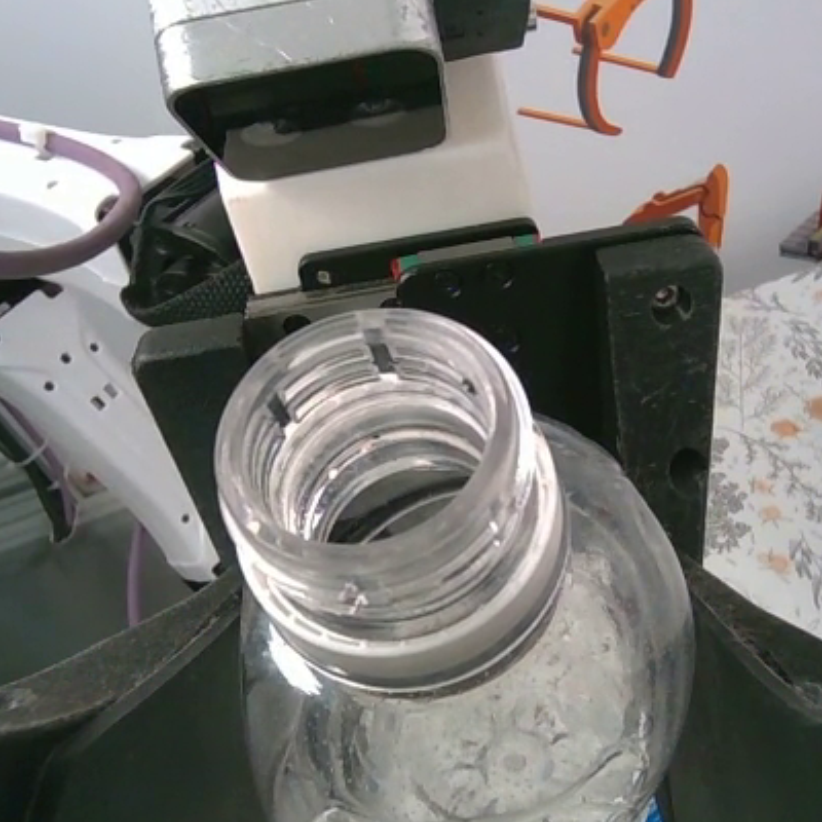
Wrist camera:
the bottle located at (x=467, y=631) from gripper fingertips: 7 cm
